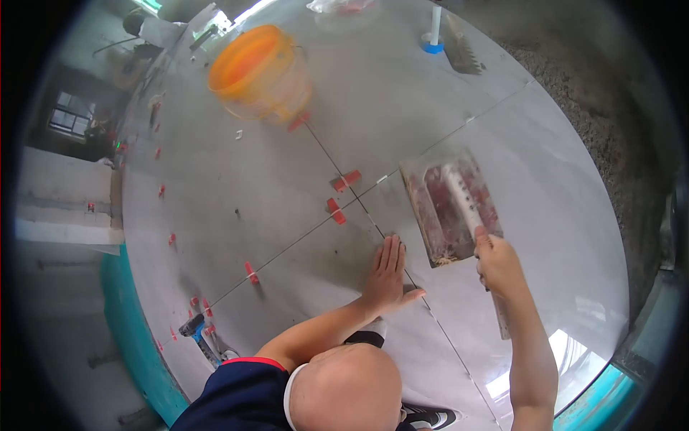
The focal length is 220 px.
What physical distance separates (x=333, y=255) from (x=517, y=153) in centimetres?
56.7

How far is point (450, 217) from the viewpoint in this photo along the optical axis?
367 millimetres

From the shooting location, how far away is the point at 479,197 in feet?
1.197

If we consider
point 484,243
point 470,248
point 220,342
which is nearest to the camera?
point 484,243

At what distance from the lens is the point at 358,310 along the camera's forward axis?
0.414 m

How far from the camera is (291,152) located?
1.969ft

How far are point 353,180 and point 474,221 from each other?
316 mm

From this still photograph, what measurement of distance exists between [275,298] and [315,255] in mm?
182

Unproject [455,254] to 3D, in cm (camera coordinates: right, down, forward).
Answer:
(18.8, 6.0, 37.1)

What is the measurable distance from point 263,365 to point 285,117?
1.986 feet

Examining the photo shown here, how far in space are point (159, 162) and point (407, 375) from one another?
1.412 m

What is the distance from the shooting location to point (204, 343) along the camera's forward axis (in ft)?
1.744

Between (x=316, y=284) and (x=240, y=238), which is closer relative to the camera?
(x=316, y=284)

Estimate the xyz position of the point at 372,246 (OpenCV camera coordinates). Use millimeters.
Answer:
(48, 60, 535)

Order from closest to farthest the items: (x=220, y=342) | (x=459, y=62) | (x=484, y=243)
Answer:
(x=484, y=243)
(x=459, y=62)
(x=220, y=342)

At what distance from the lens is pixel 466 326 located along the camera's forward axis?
457 millimetres

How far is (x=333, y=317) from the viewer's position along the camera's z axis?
1.249 feet

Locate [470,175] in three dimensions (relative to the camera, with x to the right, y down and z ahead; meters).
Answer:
(0.225, -0.088, 0.373)

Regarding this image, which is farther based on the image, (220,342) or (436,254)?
(220,342)

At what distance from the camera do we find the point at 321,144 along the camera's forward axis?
0.578m

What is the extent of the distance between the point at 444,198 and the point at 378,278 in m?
0.232

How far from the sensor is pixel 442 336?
471 mm

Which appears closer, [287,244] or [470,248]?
[470,248]
